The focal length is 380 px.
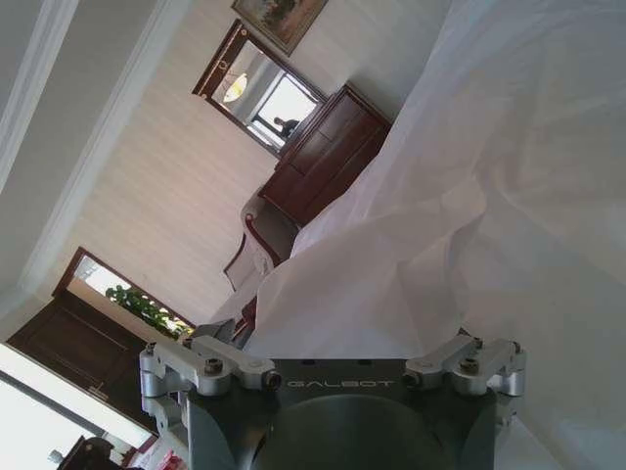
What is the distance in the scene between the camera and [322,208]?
3.28m

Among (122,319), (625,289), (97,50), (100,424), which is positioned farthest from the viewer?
(122,319)

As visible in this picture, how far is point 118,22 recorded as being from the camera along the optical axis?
9.393 ft

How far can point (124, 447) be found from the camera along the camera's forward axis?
4523mm

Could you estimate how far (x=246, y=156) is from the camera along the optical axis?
367.6 cm

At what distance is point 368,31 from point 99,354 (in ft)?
14.86

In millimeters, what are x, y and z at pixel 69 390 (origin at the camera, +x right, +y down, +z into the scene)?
(-2654, 1702, 4223)

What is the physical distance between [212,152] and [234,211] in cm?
63.4

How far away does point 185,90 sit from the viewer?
348.1 centimetres

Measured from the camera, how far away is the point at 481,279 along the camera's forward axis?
1.088ft

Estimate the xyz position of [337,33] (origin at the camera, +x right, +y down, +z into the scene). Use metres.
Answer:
(0.244, -1.676, 3.134)

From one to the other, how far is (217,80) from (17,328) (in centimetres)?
361.1

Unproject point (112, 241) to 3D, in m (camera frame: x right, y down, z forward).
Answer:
(-2.191, 0.045, 4.274)

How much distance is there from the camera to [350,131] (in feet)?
9.85

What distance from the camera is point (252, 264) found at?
13.149 feet

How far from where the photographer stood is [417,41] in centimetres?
308.2

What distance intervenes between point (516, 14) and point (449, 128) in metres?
0.33

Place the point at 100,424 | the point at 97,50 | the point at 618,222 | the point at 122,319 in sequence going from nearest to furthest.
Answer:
the point at 618,222
the point at 97,50
the point at 100,424
the point at 122,319

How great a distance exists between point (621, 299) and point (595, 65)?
0.35 metres

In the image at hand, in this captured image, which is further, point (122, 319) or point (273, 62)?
point (122, 319)

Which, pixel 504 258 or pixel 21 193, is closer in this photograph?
pixel 504 258

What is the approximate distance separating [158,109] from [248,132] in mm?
892
